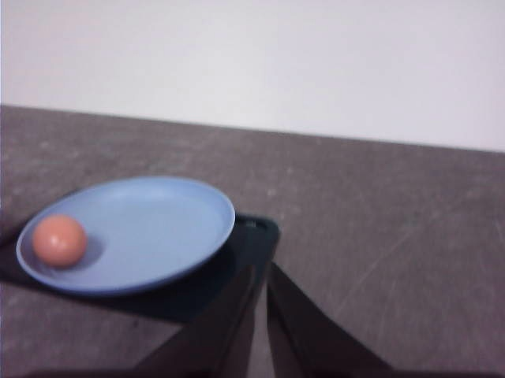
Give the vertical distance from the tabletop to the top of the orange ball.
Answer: Its top is 1.9in up.
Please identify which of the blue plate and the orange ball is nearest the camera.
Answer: The orange ball is closest.
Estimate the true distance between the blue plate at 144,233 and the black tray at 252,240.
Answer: Straight line: 4.5in.
